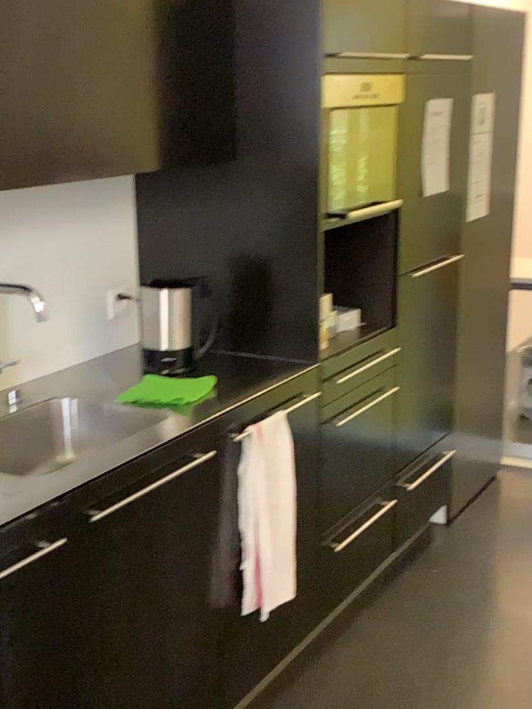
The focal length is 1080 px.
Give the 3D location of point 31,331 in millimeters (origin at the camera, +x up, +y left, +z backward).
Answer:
(62, 623, -2842)

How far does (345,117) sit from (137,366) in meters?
0.92

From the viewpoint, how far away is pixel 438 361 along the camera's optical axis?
13.0 ft

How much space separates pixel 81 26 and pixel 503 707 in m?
2.03

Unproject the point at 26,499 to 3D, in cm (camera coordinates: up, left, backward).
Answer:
(-27, 44, -198)

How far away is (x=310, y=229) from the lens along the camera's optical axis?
113 inches

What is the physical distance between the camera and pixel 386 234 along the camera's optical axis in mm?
3348

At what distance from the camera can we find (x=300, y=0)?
109 inches

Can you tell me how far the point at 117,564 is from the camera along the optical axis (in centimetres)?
221

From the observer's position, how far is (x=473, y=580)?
12.0 ft

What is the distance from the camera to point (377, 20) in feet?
10.3

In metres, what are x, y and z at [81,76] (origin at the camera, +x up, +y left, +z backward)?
(0.60, 0.40, -2.33)

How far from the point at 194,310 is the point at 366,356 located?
62cm

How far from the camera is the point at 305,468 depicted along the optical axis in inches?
120

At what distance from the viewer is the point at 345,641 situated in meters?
3.25
